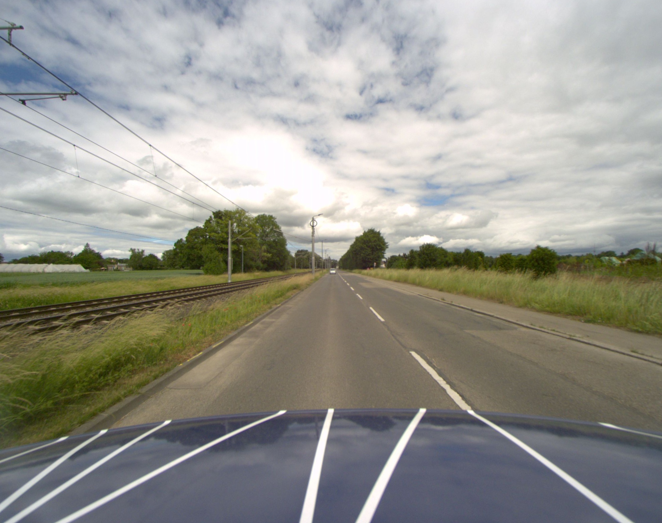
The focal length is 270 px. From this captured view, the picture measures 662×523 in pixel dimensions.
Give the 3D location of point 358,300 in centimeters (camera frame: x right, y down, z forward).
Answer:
(146, 206, 1427)

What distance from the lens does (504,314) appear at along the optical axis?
9374 millimetres

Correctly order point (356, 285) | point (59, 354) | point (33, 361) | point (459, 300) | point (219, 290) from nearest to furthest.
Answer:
point (33, 361)
point (59, 354)
point (459, 300)
point (219, 290)
point (356, 285)

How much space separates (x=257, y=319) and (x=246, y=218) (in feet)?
187

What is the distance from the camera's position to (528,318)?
867 cm

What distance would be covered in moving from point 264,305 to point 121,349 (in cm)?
812

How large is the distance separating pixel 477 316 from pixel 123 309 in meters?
14.0

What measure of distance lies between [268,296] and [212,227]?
5197cm

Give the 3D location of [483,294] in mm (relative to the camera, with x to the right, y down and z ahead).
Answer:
(7461, 1607, 13178)

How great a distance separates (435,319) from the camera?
897cm

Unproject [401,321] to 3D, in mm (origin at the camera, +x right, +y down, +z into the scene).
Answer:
(2248, 1905, 8543)

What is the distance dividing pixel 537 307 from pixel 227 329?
1043 cm

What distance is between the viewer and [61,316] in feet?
34.0

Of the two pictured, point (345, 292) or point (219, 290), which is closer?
point (345, 292)

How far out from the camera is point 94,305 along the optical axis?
13.4m

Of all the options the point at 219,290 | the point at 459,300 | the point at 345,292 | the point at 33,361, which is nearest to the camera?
the point at 33,361

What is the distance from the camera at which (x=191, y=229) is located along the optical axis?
5775 cm

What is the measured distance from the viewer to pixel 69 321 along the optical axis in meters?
8.94

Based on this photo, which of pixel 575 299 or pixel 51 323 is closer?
pixel 51 323

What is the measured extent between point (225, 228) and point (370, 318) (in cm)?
5680

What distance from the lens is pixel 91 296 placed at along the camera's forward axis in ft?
53.9

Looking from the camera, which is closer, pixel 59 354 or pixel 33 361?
pixel 33 361

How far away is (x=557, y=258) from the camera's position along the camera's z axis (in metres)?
17.2
